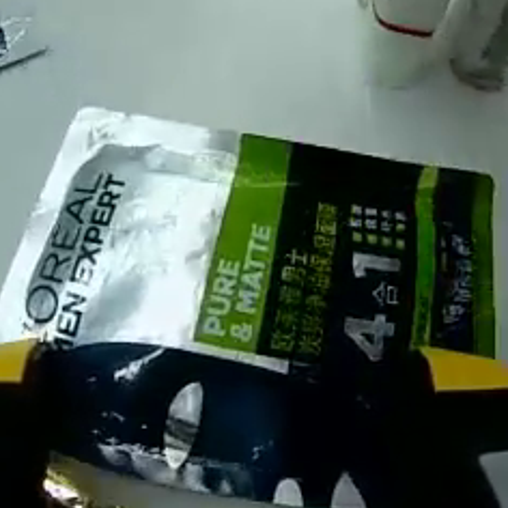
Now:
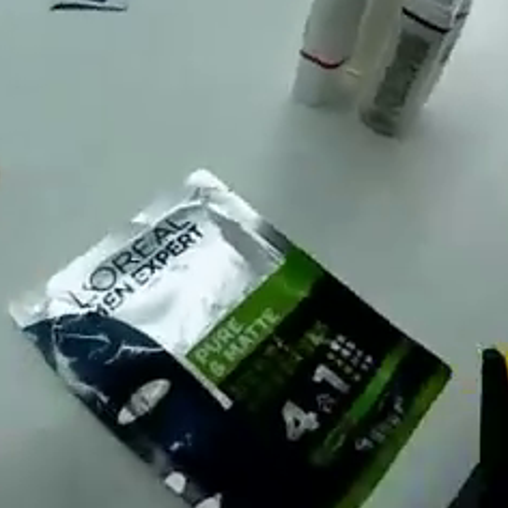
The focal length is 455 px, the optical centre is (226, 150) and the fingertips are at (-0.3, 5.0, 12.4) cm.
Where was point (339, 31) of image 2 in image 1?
out of view
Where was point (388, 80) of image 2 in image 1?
[504, 27]
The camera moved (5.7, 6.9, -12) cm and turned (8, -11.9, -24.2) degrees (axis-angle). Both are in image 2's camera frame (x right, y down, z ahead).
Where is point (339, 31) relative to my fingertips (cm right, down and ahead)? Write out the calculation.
Same point in image 1: out of view, so can't triangulate
Estimated depth ≈ 24.9 cm
Right of the camera ≈ 6.5 cm
Down from the camera ≈ -6.8 cm
Offset = (right, down, depth) - fingertips = (6.5, -6.8, 24.9) - (-0.3, 5.0, 12.4) = (6.8, -11.8, 12.5) cm
Would the fingertips close on that exact spot? no
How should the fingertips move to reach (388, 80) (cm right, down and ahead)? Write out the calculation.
Same point in image 1: (504, 27)
Lens distortion: too large to triangulate
Estimated depth ≈ 25.3 cm
Right of the camera ≈ 9.5 cm
Down from the camera ≈ -4.1 cm
Offset = (right, down, depth) - fingertips = (9.5, -4.1, 25.3) - (-0.3, 5.0, 12.4) = (9.8, -9.1, 12.9) cm
Would the fingertips close on that exact spot? no
